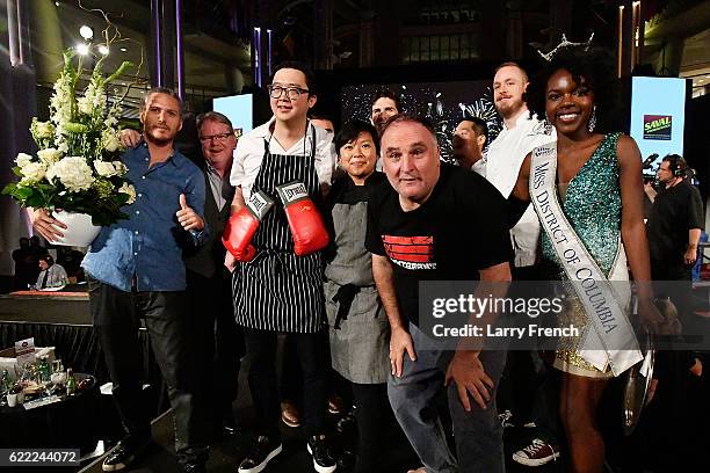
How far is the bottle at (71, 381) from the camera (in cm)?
301.0
